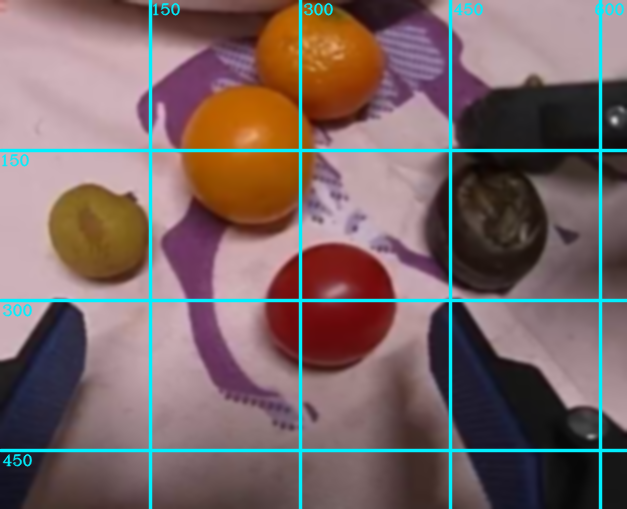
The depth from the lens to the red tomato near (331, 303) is 13 cm.
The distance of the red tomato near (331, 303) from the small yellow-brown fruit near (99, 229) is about 6 cm.
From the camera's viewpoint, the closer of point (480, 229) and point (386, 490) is point (386, 490).
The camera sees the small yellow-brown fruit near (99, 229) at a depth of 13 cm.
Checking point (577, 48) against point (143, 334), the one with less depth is point (143, 334).
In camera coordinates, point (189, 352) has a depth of 14 cm.
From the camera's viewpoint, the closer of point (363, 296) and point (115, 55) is point (363, 296).
